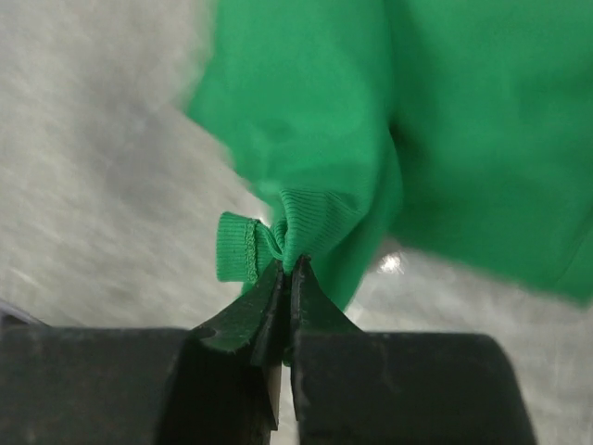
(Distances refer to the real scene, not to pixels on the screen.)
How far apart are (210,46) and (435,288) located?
229 millimetres

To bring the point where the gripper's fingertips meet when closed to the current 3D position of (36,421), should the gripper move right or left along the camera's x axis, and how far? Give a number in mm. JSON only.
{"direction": "left", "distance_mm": 16}

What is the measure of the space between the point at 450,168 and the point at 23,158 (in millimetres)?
451

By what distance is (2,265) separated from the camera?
0.467 metres

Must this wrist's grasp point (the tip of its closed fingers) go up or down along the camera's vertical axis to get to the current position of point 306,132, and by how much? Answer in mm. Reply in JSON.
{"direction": "up", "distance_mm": 72}

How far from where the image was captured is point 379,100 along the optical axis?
7.63 inches

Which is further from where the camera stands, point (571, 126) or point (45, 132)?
point (45, 132)

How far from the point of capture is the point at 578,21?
15.9 centimetres

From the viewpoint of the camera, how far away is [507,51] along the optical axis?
0.569 feet

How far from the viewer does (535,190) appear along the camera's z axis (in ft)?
0.588

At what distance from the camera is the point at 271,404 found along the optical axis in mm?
71

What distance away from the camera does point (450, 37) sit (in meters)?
0.183

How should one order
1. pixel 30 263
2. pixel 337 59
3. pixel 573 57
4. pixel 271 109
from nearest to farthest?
1. pixel 573 57
2. pixel 337 59
3. pixel 271 109
4. pixel 30 263

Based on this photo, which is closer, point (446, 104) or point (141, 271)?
point (446, 104)

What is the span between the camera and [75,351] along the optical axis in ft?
0.107

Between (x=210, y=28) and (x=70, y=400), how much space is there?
285 millimetres

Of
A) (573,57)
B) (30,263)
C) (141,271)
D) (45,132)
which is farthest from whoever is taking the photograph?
(30,263)

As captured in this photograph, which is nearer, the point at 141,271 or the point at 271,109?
the point at 271,109

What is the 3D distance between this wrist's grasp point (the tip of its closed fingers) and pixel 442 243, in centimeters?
10.2

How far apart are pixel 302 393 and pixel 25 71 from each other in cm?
48.9

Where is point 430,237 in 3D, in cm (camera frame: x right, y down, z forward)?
(7.3, 1.0, 21.0)

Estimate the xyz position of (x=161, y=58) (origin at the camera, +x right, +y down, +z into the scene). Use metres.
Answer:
(-0.116, -0.132, 0.295)

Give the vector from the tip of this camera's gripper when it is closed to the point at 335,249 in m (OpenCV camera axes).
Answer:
(0.020, -0.005, 0.017)

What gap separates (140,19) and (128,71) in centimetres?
4.3

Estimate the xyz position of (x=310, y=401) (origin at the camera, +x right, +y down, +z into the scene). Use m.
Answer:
(0.001, 0.015, 0.030)

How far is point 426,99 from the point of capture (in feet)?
0.642

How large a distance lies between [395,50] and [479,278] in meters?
0.138
